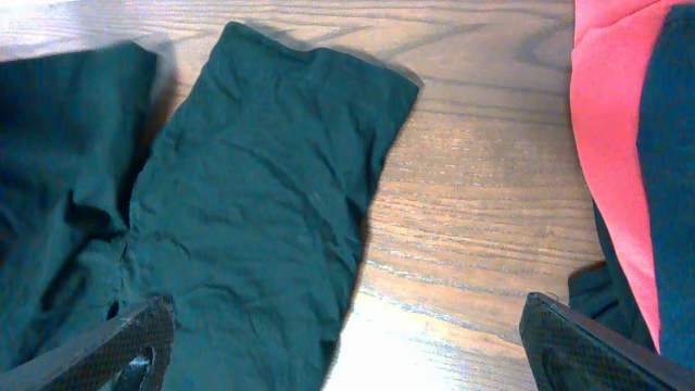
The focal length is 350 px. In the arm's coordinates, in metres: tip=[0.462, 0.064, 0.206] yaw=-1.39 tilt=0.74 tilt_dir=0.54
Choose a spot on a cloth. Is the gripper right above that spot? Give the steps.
Cloth: at (240, 243)
Where the gripper would land: (424, 297)
Offset right in the picture ≈ -0.179 m
Offset up in the picture ≈ 0.049 m
Picture right, in the arm's axes = (cos(yaw), sin(yaw)) = (cos(-1.39), sin(-1.39)) = (0.180, -0.984)
Picture up, in the arm's axes = (-sin(yaw), cos(yaw)) = (0.984, 0.180)
Move = offset right * picture right + offset up * picture up = -0.179 * (0.180, -0.984) + 0.049 * (0.984, 0.180) = (0.016, 0.185) m
Goal = tip + move = (0.462, 0.064) + (0.016, 0.185) = (0.478, 0.249) m
Distance to move = sqrt(0.016^2 + 0.185^2) = 0.186 m
Lined up (within 0.02 m)? 0.186 >= 0.02, so no
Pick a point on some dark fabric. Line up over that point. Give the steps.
Dark fabric: at (602, 299)
Where the gripper would land: (424, 297)
Offset right in the picture ≈ 0.123 m
Offset up in the picture ≈ 0.000 m
Picture right, in the arm's axes = (cos(yaw), sin(yaw)) = (cos(-1.39), sin(-1.39)) = (0.180, -0.984)
Picture up, in the arm's axes = (-sin(yaw), cos(yaw)) = (0.984, 0.180)
Move = offset right * picture right + offset up * picture up = 0.123 * (0.180, -0.984) + 0.000 * (0.984, 0.180) = (0.022, -0.121) m
Goal = tip + move = (0.462, 0.064) + (0.022, -0.121) = (0.484, -0.057) m
Distance to move = sqrt(0.022^2 + (-0.121)^2) = 0.123 m
Lined up before moving (within 0.02 m)? 0.123 >= 0.02, so no
